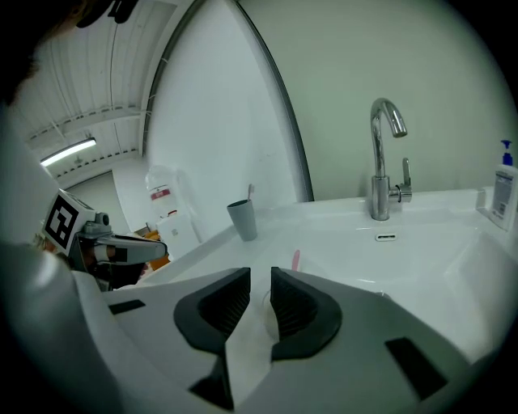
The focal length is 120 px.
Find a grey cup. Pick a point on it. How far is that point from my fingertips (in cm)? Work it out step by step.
Where the fingertips would meet: pixel (251, 264), depth ≈ 10.7 cm
Grey cup: pixel (241, 213), depth ≈ 34.3 cm
Forward = object depth - fingertip depth = 34.3 - 10.7 = 23.6 cm
Right of the fingertips ≈ -4.4 cm
Down from the fingertips ≈ -3.4 cm
Straight-line distance = sqrt(forward^2 + right^2 + down^2) = sqrt(23.6^2 + (-4.4)^2 + (-3.4)^2) = 24.2 cm
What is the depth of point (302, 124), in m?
0.410
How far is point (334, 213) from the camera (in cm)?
33.6
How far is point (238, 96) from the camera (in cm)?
41.0
